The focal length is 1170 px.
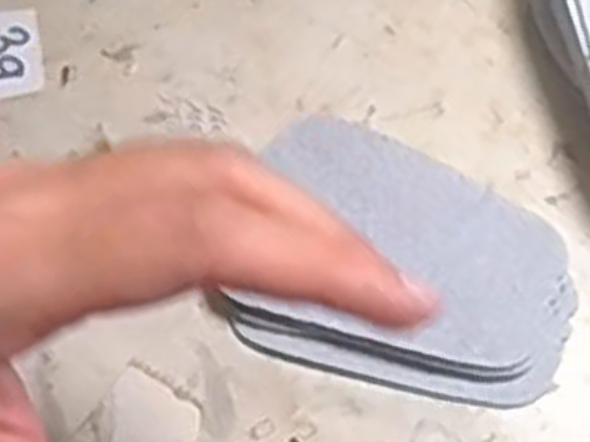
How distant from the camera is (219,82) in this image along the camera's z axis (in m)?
0.408

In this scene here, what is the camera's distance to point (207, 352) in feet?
1.207

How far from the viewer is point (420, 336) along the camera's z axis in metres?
0.357

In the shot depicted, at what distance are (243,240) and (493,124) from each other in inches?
8.43

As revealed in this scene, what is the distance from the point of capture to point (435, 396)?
358mm

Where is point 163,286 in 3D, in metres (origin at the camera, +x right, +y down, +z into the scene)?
(-0.023, 0.011, 0.201)

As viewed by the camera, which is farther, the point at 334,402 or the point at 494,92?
the point at 494,92

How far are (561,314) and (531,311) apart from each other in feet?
0.036

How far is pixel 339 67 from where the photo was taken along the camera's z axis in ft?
1.341

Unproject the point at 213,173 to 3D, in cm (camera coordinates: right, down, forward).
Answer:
(-1.5, -0.9, 21.4)

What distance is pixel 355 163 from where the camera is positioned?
379 millimetres

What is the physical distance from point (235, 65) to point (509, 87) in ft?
0.314

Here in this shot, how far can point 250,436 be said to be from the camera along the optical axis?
0.358 m

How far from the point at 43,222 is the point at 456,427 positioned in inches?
7.29

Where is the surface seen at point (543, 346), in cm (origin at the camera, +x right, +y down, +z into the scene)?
(7.7, 3.9, 36.0)

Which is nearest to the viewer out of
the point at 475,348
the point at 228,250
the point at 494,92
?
the point at 228,250

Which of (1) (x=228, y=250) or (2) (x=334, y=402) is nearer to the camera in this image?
(1) (x=228, y=250)

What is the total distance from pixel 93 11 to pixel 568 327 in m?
0.201

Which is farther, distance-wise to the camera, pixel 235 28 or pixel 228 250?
pixel 235 28

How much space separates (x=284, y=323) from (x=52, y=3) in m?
0.153

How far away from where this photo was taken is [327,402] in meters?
0.362

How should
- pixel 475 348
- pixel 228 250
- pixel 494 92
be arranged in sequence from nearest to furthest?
1. pixel 228 250
2. pixel 475 348
3. pixel 494 92

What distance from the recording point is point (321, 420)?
36.0 centimetres
